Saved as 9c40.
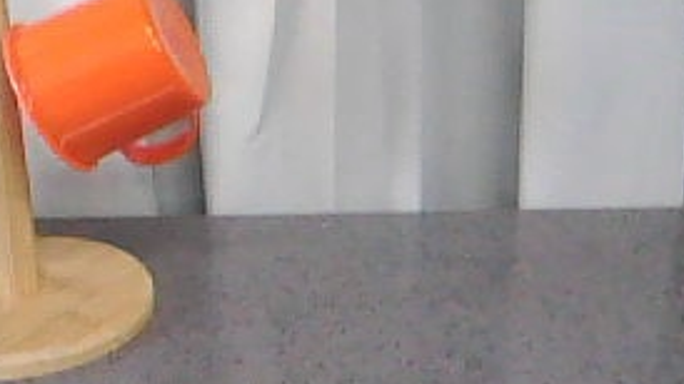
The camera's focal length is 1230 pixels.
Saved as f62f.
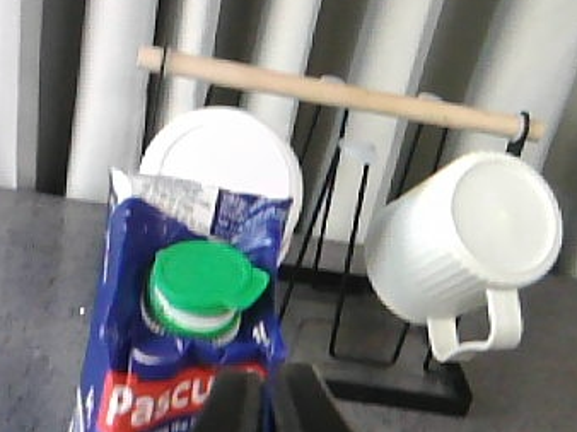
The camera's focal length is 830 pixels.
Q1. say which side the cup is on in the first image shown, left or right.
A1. left

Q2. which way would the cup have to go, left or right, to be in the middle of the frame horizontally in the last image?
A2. left

